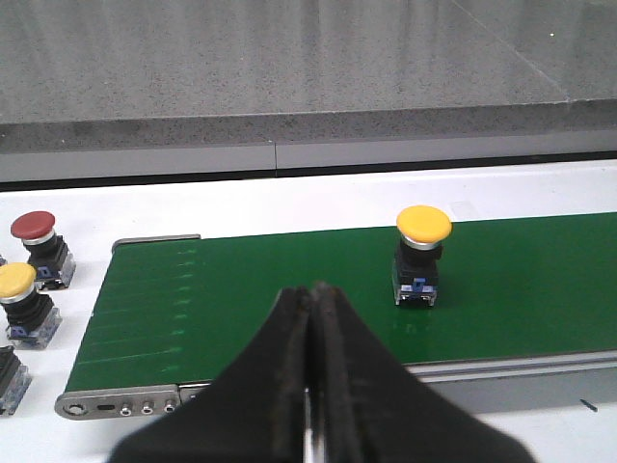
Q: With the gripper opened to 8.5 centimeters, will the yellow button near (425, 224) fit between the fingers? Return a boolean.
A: true
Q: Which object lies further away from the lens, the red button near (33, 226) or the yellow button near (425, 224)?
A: the red button
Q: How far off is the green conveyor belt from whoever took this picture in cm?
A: about 38.5 centimeters
